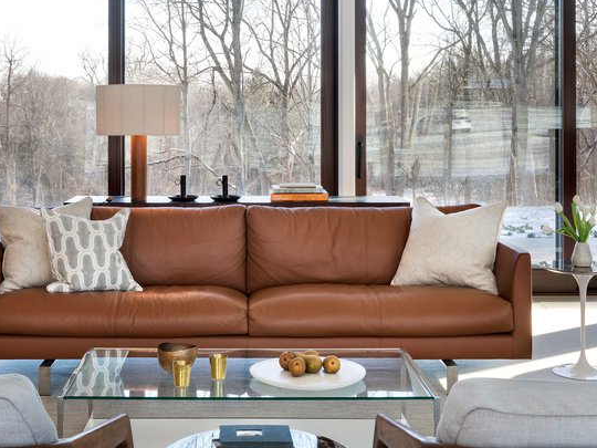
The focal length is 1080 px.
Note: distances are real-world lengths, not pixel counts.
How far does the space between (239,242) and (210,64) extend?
94.6 inches

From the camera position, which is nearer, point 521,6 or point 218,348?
point 218,348

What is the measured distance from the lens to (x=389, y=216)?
538 centimetres

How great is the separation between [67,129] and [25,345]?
117 inches

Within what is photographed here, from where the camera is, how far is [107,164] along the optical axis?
7.48 meters

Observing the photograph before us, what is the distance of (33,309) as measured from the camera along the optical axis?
476 centimetres

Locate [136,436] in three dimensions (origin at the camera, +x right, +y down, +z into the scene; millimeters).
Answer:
(-552, 724, 3676)

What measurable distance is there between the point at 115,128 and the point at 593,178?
135 inches

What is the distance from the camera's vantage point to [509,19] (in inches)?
294

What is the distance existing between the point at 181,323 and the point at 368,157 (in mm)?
3035

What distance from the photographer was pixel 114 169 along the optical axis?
745 cm

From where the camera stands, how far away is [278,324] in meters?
4.84

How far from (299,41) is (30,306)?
335 centimetres

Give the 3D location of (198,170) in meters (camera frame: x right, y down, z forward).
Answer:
(-0.69, -0.36, 7.45)

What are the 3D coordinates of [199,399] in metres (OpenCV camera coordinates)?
(-0.28, 0.50, 3.10)

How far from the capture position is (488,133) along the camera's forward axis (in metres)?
7.52

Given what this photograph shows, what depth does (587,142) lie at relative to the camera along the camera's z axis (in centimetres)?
754

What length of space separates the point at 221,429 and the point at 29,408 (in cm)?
69

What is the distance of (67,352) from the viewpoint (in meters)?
4.74

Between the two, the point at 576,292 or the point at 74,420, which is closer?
the point at 74,420

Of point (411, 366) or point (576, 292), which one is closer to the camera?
point (411, 366)
